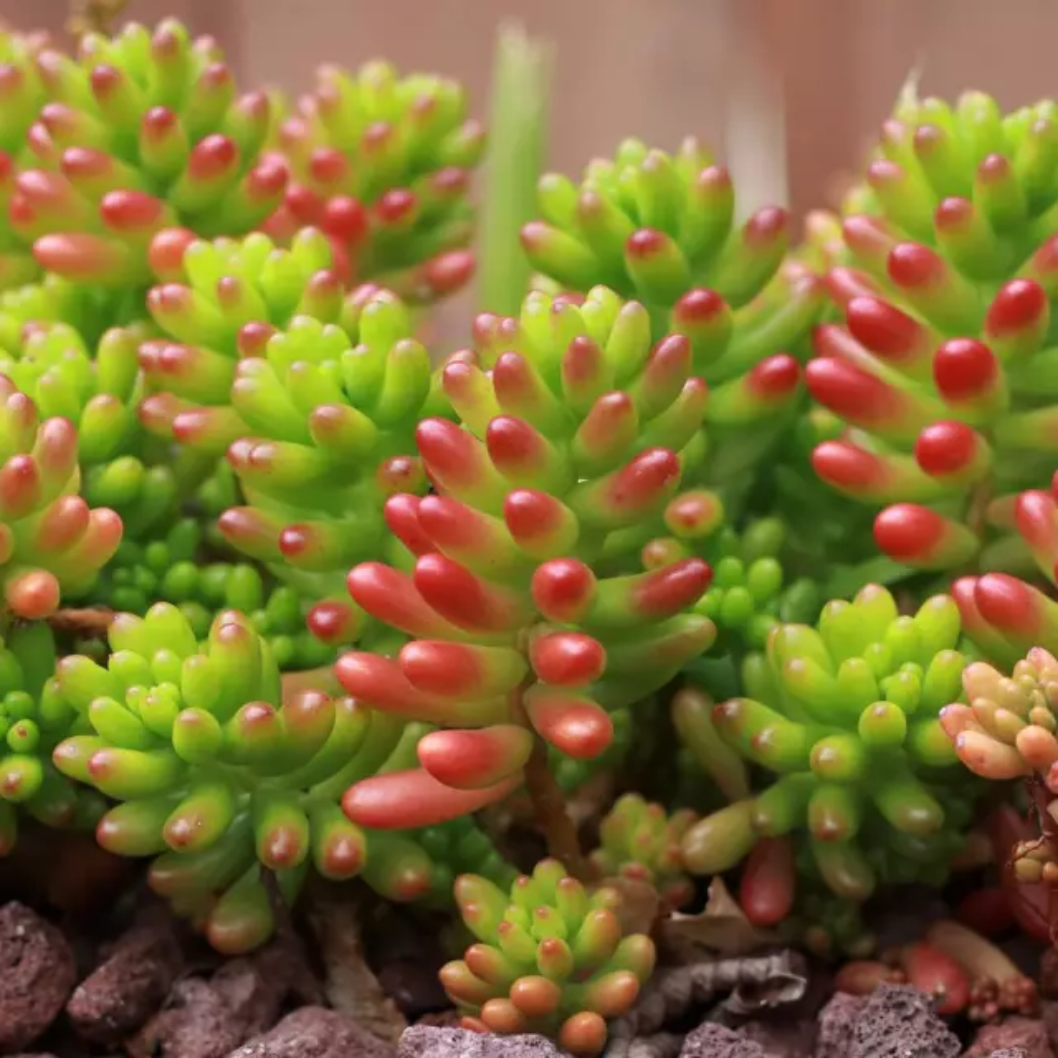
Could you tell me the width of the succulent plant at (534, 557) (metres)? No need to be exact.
Probably around 0.04 metres.

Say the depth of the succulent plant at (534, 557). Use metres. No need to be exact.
I'd say 0.22 metres.

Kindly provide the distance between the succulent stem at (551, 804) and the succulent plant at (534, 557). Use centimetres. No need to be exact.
roughly 3 centimetres

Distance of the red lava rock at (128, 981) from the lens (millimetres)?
The red lava rock at (128, 981) sits about 241 millimetres away.

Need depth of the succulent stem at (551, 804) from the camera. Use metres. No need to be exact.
Maybe 0.24 metres.

